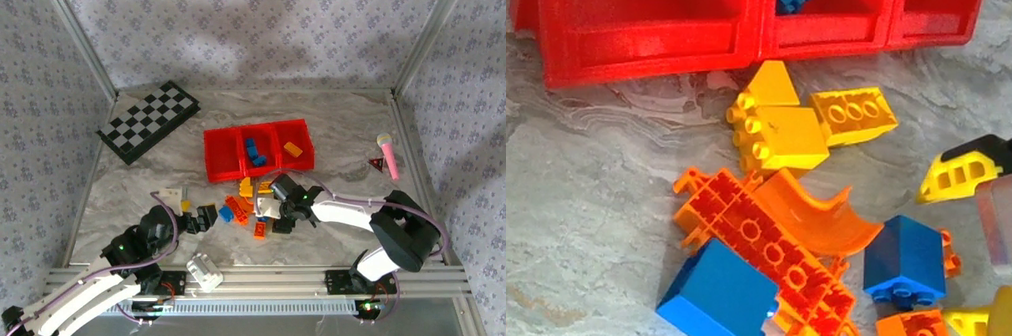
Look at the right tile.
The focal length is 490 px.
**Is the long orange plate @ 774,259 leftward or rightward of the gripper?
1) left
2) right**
2

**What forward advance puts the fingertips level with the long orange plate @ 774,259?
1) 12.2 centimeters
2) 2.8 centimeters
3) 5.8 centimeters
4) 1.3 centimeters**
1

